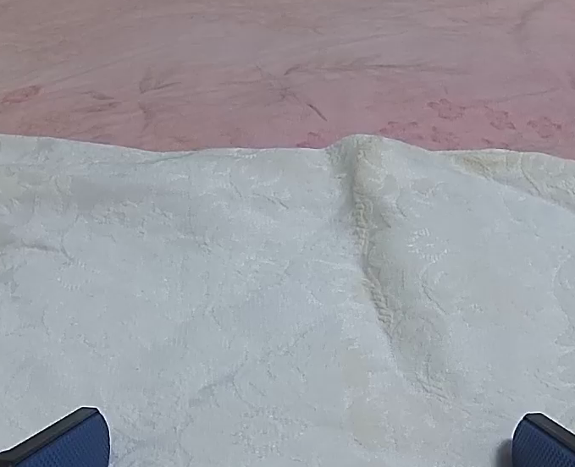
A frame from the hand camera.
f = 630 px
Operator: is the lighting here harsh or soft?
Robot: pretty soft and even
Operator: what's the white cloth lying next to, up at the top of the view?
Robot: it's next to a pink fabric surface.
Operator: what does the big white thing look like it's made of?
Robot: it looks like woven fabric with a faint raised pattern.
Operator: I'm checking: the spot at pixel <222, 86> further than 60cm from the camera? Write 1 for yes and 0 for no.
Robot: 0
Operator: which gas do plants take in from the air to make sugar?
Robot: carbon dioxide
